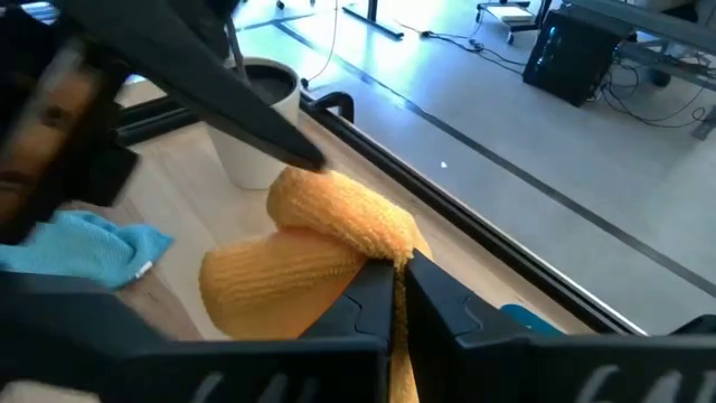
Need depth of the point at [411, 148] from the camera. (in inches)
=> 84.7 in
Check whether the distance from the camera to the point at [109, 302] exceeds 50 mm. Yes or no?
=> yes
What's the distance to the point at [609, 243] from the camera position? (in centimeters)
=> 172.9 cm
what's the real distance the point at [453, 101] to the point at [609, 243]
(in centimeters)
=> 135.5 cm
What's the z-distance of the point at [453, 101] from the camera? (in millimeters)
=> 2568 mm
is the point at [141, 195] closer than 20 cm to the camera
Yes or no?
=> no
